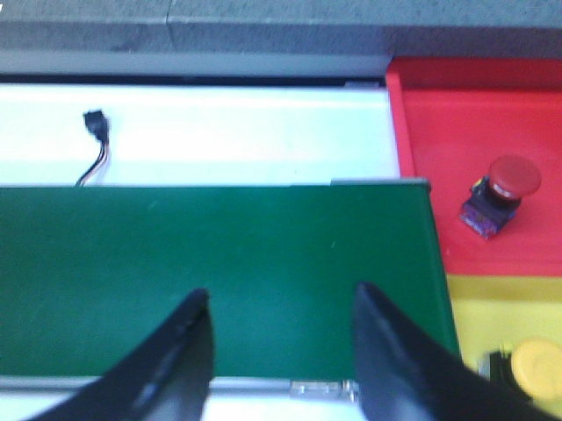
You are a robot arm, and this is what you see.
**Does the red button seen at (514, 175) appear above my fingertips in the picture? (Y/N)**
Y

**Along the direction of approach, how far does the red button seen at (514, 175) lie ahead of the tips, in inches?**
8.7 in

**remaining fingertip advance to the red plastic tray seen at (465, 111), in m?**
0.373 m

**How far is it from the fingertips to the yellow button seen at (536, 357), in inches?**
8.8 in

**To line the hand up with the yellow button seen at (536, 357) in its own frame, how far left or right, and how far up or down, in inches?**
6.0 in to the right, 4.4 in down

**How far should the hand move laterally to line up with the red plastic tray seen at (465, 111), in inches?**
7.7 in to the right

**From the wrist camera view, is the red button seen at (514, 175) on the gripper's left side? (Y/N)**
N

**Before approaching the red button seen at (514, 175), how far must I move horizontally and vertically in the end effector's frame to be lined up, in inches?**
6.9 in to the right, 1.1 in down

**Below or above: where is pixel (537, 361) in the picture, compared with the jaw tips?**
below

